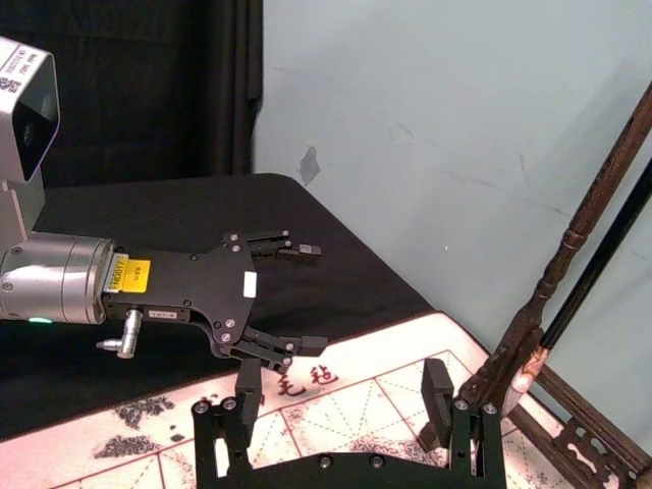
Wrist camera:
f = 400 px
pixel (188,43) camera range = 88.3 centimeters.
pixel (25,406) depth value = 31.6 centimeters.
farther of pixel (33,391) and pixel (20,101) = Pixel (33,391).
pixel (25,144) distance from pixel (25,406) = 25.3 centimeters.
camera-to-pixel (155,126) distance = 92.7 centimeters.
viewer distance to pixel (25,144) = 16.7 centimeters.
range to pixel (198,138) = 96.9 centimeters.
